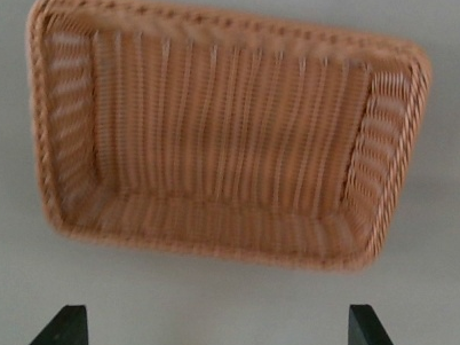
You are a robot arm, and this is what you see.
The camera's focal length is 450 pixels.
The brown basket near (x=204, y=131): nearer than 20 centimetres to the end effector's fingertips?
no
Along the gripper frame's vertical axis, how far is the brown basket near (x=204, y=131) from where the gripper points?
5.2 centimetres up
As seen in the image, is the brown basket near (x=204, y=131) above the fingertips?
yes
